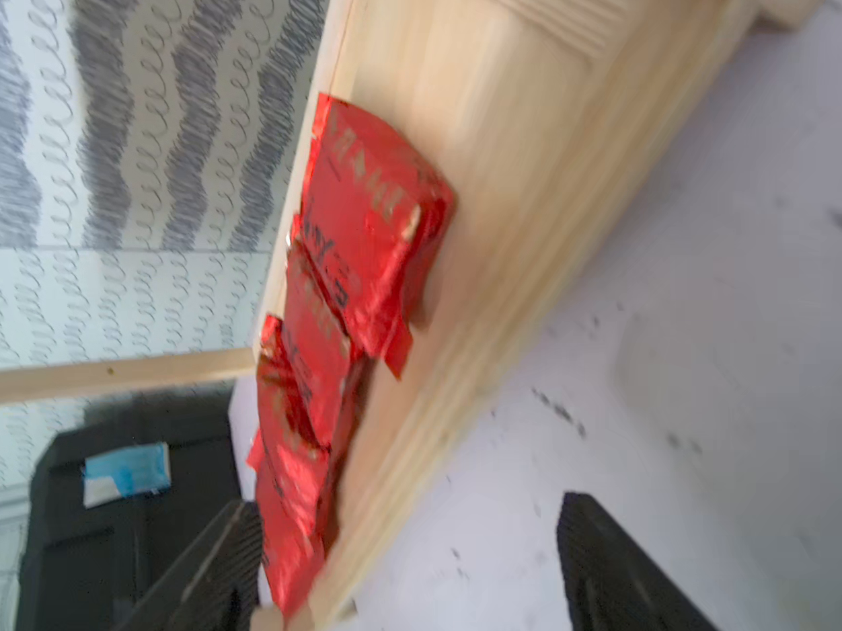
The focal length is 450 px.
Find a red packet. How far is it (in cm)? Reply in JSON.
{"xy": [324, 355], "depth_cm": 17.2}
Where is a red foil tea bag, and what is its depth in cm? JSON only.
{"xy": [378, 201], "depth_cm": 13.6}
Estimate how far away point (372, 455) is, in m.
0.193
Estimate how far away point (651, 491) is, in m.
0.110
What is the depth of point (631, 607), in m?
0.067
